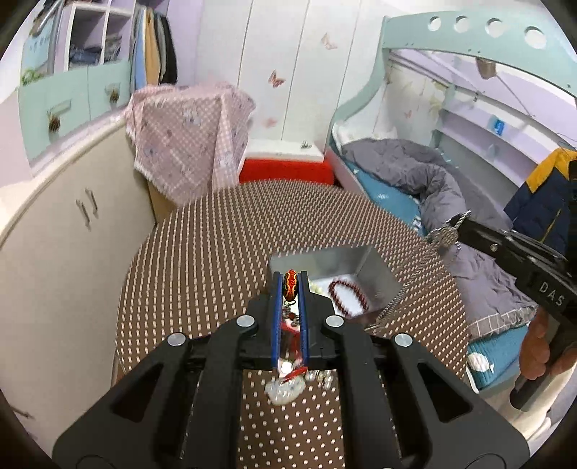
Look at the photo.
Q: quick check: the spot at pixel (269, 303) or the spot at pixel (282, 85) closer to cam?
[A] the spot at pixel (269, 303) [B] the spot at pixel (282, 85)
A: [A]
Q: Tell me how far into the scene the spot at pixel (374, 50) sits, measured from the camera.
[A] 2.43 m [B] 1.26 m
A: [B]
Q: Guess how far the spot at pixel (246, 173) is from the lens.
[A] 2.15 m [B] 1.44 m [C] 3.20 m
A: [B]
